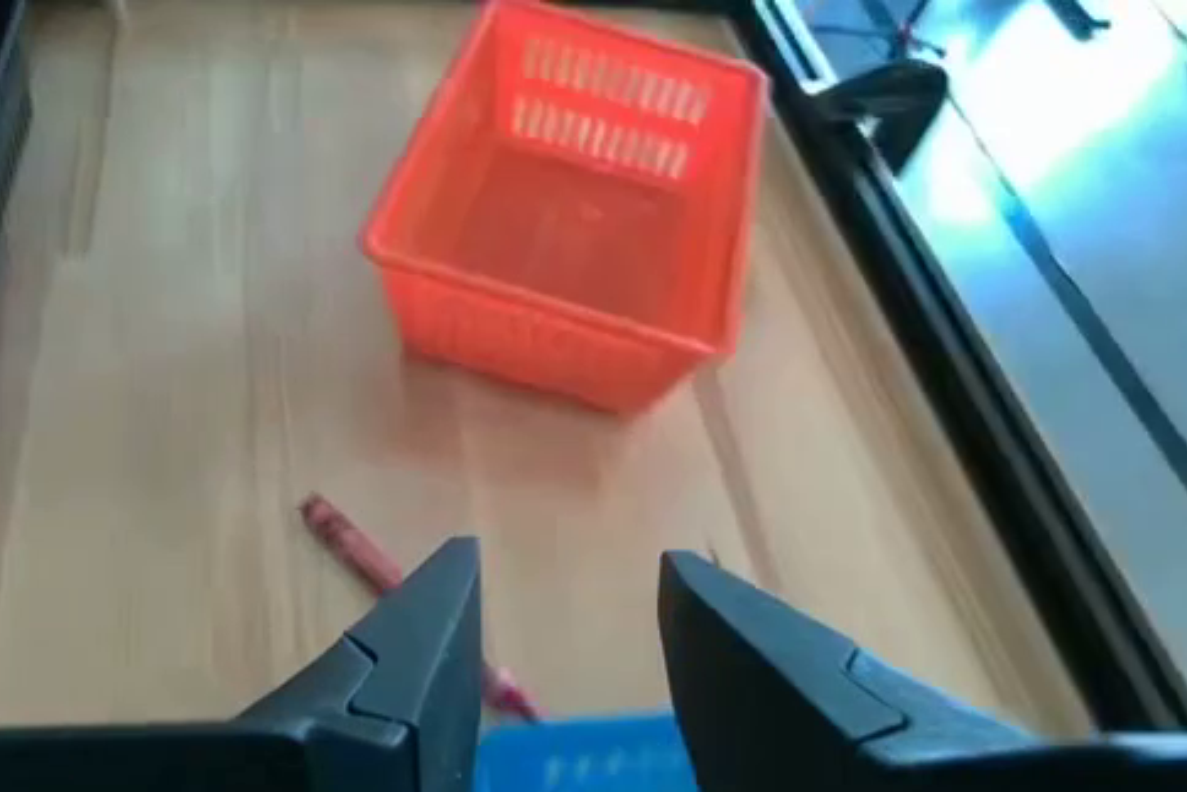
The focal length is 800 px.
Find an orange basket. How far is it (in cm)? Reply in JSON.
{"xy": [562, 212], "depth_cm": 32.7}
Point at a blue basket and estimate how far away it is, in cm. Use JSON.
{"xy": [584, 785], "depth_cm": 17.9}
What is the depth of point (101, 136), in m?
0.313
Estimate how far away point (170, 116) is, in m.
0.326
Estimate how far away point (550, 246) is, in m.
0.316
